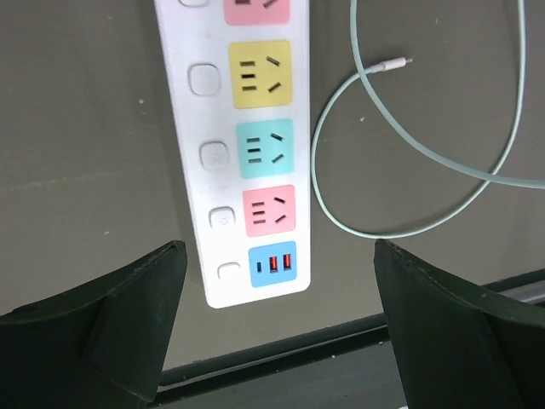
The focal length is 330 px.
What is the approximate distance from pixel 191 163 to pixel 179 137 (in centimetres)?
1.6

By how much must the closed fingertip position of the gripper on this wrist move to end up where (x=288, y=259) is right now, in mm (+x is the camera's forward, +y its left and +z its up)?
(87, -7, -19)

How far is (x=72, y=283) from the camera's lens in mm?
237

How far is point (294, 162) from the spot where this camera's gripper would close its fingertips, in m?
0.07

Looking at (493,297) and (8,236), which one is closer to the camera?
(493,297)

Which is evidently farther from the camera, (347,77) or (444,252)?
(444,252)

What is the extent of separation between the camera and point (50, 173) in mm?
203

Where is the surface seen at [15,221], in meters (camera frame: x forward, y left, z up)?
(0.210, 0.167, -0.011)

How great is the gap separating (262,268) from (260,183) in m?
0.06

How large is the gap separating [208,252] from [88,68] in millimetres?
128

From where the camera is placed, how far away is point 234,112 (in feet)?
0.61

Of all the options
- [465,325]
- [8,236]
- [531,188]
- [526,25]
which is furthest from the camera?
[531,188]

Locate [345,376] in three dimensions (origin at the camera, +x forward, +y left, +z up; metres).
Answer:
(0.350, -0.072, -0.181)

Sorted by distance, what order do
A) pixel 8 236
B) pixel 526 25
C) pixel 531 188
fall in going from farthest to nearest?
pixel 531 188 > pixel 526 25 > pixel 8 236

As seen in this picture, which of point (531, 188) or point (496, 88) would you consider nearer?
point (496, 88)

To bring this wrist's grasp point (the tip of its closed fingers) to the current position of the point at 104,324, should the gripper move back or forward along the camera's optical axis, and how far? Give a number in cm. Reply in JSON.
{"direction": "back", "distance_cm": 6.8}

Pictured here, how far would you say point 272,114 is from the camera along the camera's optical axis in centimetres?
19.1

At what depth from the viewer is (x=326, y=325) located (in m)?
0.32

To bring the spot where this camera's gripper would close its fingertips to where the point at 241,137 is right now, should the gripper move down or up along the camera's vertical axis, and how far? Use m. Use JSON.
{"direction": "up", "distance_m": 0.058}

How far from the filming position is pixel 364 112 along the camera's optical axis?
0.24 meters

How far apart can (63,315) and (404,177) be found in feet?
0.83

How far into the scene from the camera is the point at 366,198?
0.27m

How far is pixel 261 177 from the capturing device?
20.6 cm

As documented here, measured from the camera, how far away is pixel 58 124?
0.19m

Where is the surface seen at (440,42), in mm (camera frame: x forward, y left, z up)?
(228, -114, 113)

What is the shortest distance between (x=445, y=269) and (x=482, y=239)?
45 millimetres

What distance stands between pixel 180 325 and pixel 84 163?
0.491 ft
